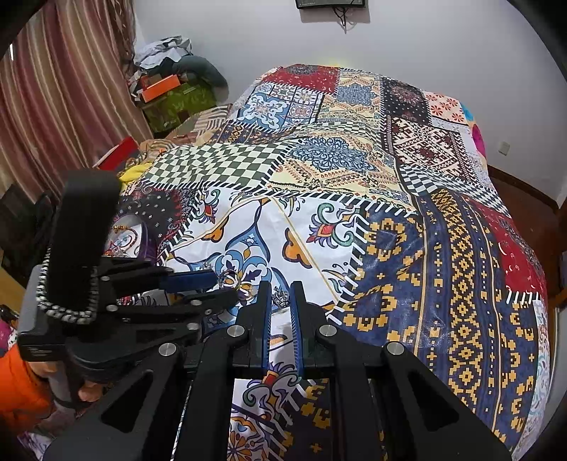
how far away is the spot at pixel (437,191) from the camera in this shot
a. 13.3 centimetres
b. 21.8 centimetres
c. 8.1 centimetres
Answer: b
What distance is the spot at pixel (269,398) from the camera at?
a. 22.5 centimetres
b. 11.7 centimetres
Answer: b
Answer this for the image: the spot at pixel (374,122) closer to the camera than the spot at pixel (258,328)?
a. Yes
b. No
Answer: b
